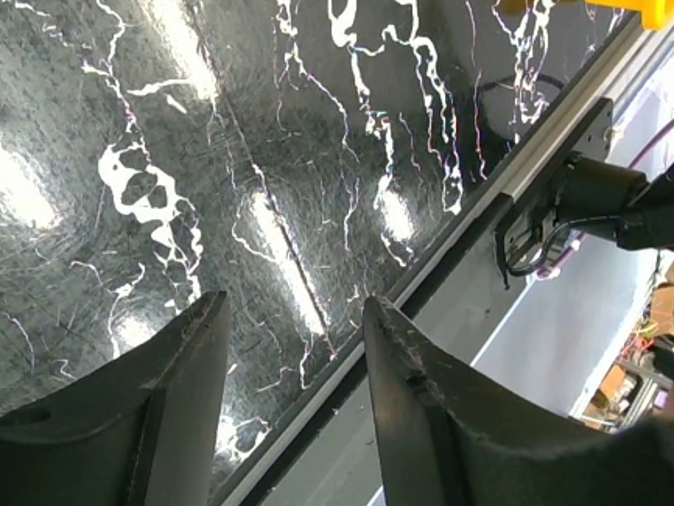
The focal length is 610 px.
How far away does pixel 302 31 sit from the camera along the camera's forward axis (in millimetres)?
268

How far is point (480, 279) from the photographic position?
0.497 meters

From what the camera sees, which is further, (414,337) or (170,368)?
(414,337)

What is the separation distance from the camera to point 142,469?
0.226 ft

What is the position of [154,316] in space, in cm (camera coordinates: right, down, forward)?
(-7.9, 2.8, 26.0)

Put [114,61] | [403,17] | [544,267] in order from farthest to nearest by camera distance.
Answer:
[544,267], [403,17], [114,61]

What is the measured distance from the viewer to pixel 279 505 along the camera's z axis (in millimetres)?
386

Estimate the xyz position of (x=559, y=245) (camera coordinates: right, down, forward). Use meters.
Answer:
(0.211, -0.008, 0.589)

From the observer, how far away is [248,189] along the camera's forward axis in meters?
0.276

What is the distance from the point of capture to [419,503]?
0.079 metres

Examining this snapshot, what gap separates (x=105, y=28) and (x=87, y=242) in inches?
3.05

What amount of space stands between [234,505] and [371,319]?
10.44 inches

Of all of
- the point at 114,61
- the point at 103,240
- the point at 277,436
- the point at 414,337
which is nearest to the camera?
the point at 414,337

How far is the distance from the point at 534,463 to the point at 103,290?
0.719 ft

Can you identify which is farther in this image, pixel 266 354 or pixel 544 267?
pixel 544 267

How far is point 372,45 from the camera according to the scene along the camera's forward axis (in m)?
0.307

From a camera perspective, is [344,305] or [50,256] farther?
[344,305]

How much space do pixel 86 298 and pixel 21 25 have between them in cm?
10.2

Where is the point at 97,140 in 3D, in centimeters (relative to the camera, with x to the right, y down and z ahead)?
(-8.6, -4.0, 21.2)

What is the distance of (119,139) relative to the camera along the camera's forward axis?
8.60 inches

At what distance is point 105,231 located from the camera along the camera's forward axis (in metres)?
0.227

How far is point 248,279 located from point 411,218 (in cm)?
13.7

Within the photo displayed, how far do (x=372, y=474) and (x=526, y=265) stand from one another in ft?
0.727
